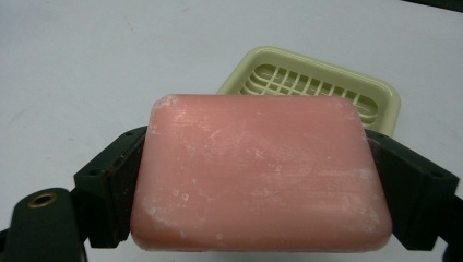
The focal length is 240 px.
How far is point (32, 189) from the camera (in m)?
0.186
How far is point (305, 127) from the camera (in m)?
0.077
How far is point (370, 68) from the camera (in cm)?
22.6
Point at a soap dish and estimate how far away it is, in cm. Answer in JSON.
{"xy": [275, 71], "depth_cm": 20.8}
